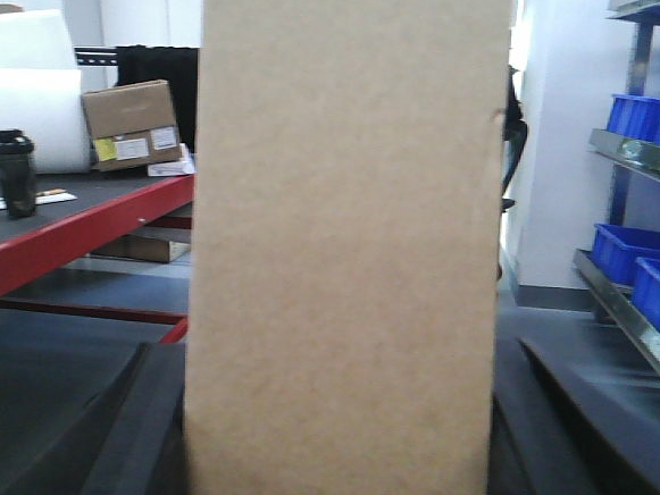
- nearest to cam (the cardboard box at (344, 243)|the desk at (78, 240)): the cardboard box
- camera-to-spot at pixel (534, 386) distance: 9cm
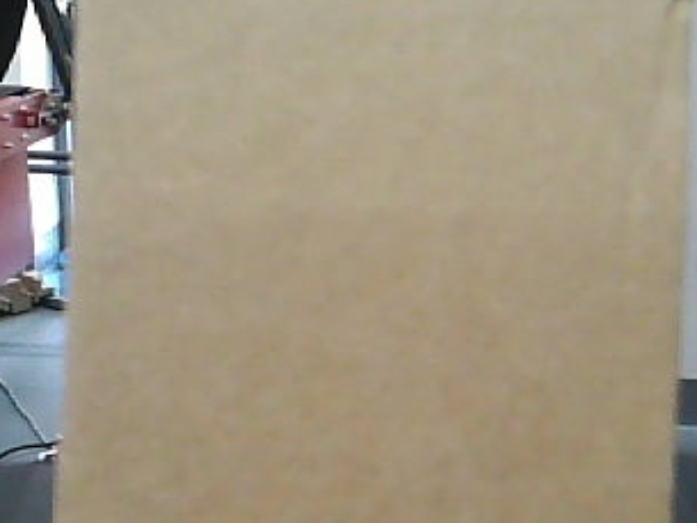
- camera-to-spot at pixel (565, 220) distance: 8cm
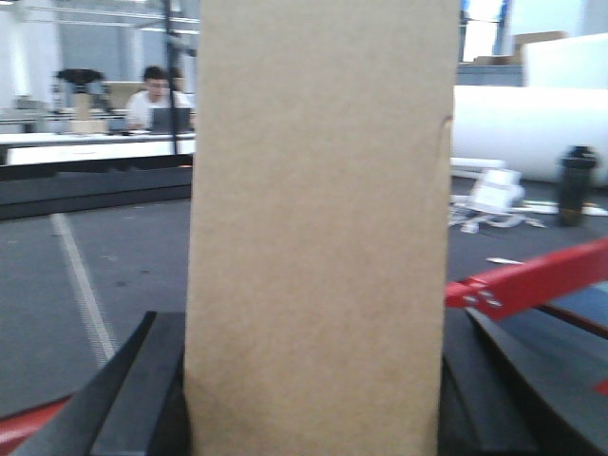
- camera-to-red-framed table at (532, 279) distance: 82cm
